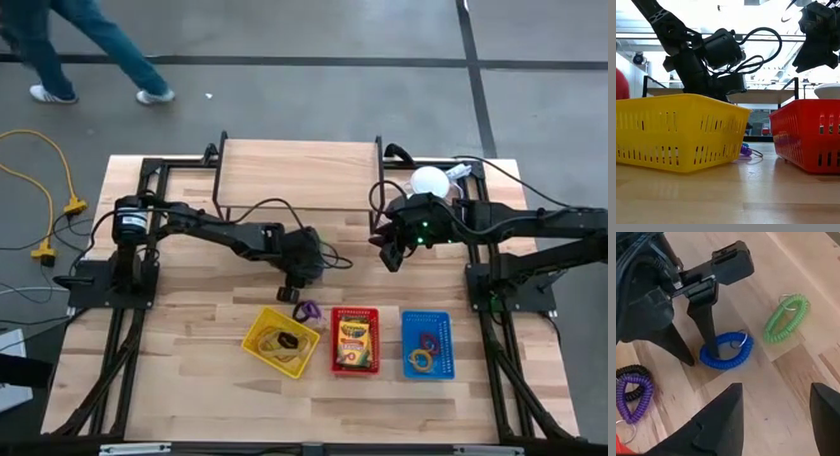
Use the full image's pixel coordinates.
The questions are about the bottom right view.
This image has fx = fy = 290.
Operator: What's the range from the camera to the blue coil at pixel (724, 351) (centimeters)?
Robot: 32.6 cm
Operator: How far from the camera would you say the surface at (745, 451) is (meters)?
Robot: 0.274 m
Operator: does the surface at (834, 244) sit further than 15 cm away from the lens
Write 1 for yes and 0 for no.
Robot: 1
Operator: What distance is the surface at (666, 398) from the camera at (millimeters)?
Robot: 325 mm
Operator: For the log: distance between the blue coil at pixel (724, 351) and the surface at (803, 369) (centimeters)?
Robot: 9.1 cm
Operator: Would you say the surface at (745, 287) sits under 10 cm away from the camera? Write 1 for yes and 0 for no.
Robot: 0
